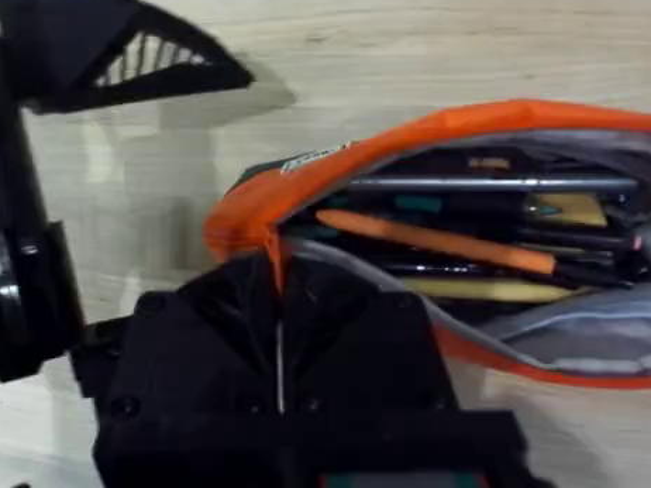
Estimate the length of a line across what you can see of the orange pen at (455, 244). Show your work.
Actual size ≈ 11.3 cm
Endpoints: (315, 215), (555, 266)
Apparent size = √((555 - 315)² + (266 - 215)²) = 245 px
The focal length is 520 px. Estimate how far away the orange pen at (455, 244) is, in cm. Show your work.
Depth = focal length · actual size / apparent size = 520 · 11.3 / 245 = 24.0 cm
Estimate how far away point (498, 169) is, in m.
0.247
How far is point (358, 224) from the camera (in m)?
0.251
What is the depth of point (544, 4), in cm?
27.8
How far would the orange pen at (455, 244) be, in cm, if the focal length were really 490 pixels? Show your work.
Depth = focal length · actual size / apparent size = 490 · 11.3 / 245 = 22.6 cm
